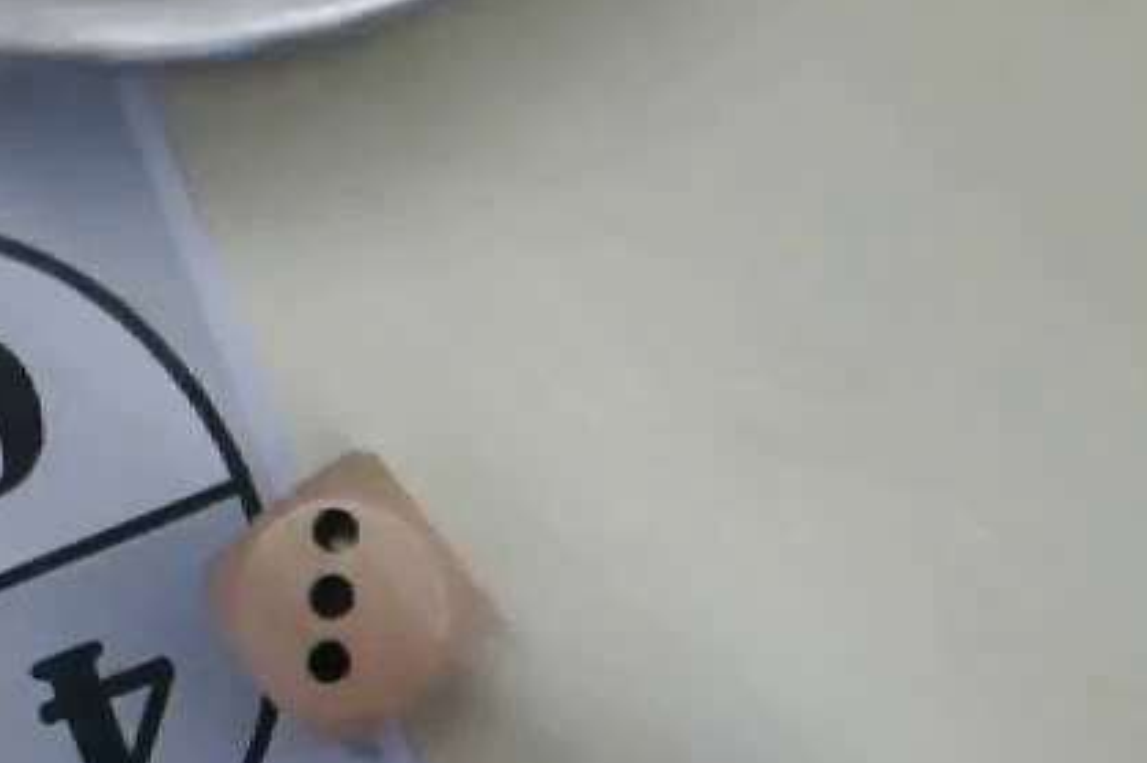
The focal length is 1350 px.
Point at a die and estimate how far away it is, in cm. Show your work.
Location: (352, 610)
Edges: (269, 509), (423, 702)
Apparent span = sqrt((423 - 269)^2 + (702 - 509)^2) = 247 px
Real span: about 3.0 cm
Distance = focal length * real span / apparent span = 1350 * 3.0 / 247 = 16.4 cm
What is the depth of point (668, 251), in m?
0.193
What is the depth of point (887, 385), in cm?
19.5
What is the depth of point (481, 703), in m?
0.196
